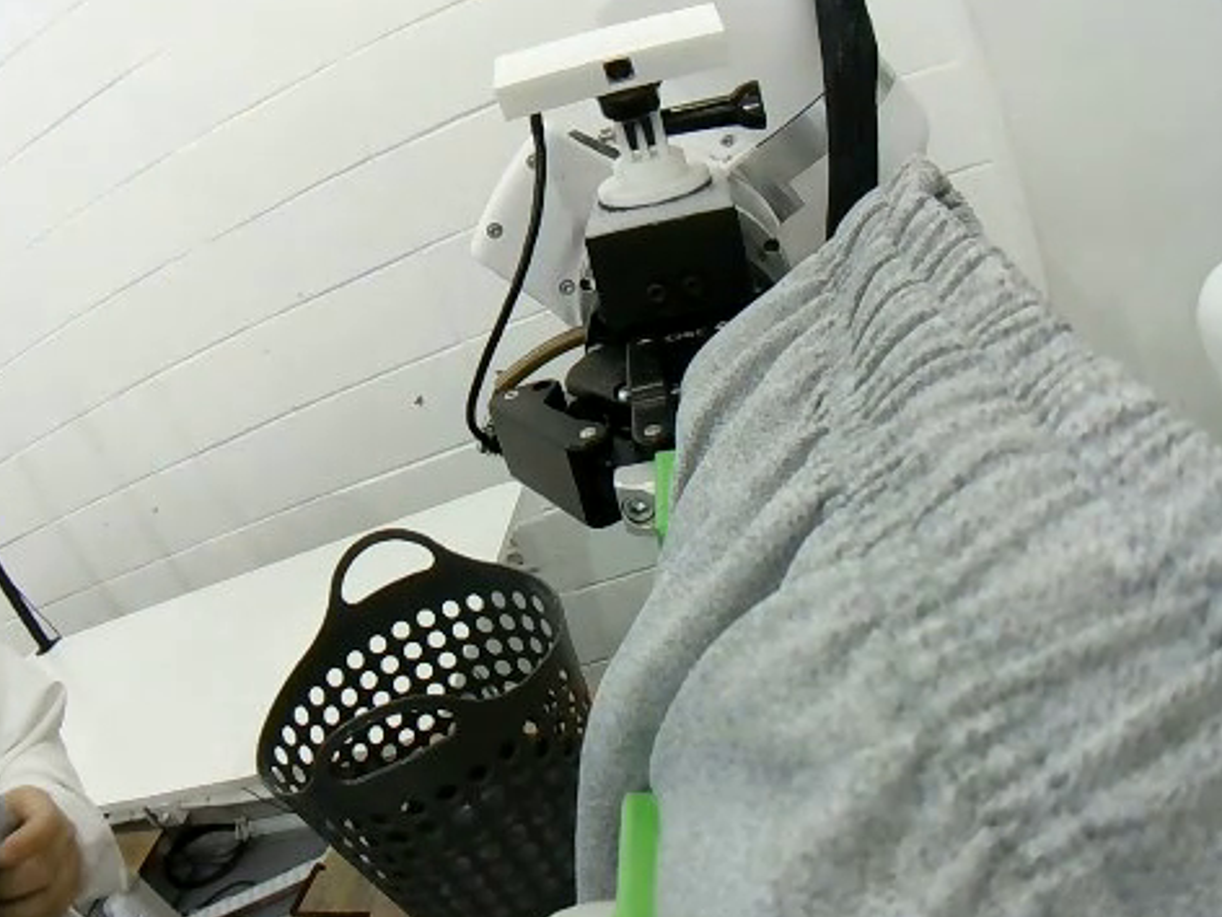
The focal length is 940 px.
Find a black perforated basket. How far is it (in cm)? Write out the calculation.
Location: (374, 718)
Edge pixels: (382, 890), (528, 575)
Span in pixels = √((528 − 382)² + (890 − 575)²) = 347 px
True span ≈ 25.2 cm
Depth = focal length × true span ÷ span in pixels = 940 × 25.2 ÷ 347 = 68.3 cm
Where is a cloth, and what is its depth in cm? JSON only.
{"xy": [1065, 835], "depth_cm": 7.9}
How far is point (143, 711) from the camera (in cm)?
121.7
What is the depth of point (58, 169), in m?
1.552
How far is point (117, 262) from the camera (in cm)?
164.4
